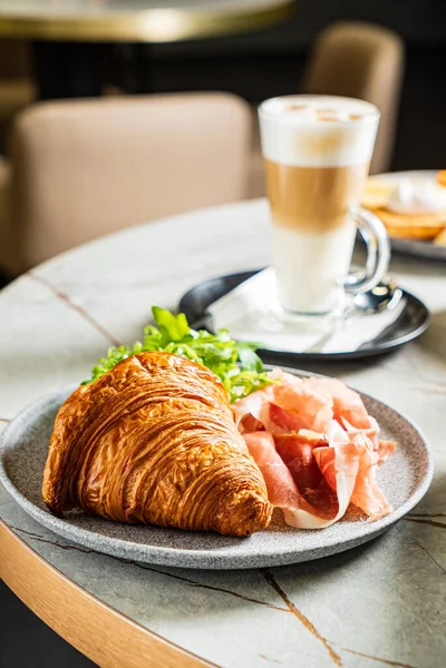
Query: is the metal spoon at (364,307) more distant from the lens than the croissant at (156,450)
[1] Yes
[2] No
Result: 1
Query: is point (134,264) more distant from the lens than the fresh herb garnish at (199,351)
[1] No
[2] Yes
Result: 2
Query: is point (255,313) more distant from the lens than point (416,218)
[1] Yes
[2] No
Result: 2
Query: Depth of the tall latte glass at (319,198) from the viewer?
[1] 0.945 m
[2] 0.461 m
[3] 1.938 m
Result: 1
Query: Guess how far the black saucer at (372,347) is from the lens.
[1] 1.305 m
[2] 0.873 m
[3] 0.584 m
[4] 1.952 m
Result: 2
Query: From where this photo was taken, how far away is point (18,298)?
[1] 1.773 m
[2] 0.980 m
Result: 2
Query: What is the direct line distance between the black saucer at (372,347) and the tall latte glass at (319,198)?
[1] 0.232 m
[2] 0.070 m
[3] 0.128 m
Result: 3
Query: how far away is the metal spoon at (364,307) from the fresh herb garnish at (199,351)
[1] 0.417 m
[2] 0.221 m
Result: 2
